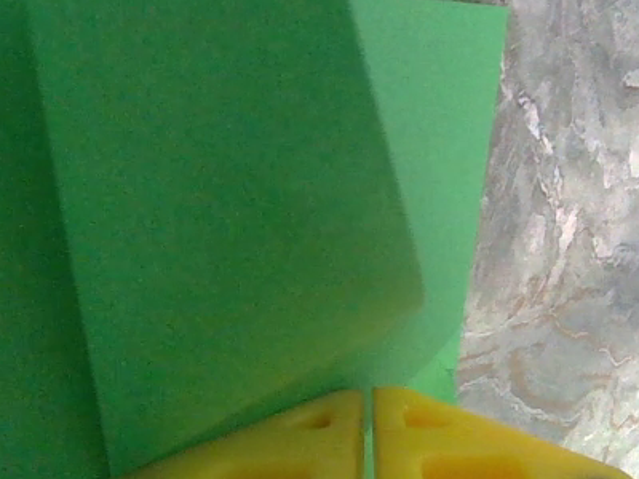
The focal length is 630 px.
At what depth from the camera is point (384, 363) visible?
0.314 feet

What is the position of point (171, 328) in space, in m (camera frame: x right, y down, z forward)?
(-0.016, 0.009, 0.068)

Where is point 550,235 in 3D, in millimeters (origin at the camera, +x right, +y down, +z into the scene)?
(45, -1, 121)

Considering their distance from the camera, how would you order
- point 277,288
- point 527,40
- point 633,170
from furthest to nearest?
point 633,170
point 527,40
point 277,288

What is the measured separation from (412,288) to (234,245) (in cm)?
3.4

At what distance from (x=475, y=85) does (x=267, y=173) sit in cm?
3.9

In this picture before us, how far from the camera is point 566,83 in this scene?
0.108 meters

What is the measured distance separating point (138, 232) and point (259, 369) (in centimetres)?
2.4

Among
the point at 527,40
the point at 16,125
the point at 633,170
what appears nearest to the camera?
the point at 16,125

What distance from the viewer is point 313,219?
0.076 metres

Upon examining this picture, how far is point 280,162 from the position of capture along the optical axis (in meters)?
0.070

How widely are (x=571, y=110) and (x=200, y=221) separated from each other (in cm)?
7.8

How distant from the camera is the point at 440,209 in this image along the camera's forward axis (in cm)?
9.4

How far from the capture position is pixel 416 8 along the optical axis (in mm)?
77

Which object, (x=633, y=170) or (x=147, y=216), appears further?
(x=633, y=170)

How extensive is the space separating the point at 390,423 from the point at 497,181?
0.150 feet

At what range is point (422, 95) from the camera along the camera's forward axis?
0.084 meters

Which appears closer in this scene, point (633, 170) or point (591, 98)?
point (591, 98)

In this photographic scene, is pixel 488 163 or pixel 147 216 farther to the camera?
pixel 488 163

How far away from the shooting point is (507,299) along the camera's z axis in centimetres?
11.8

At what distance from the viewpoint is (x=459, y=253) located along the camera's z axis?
0.332ft

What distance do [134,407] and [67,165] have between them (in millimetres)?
27

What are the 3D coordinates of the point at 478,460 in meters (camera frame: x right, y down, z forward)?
(0.018, 0.025, 0.071)
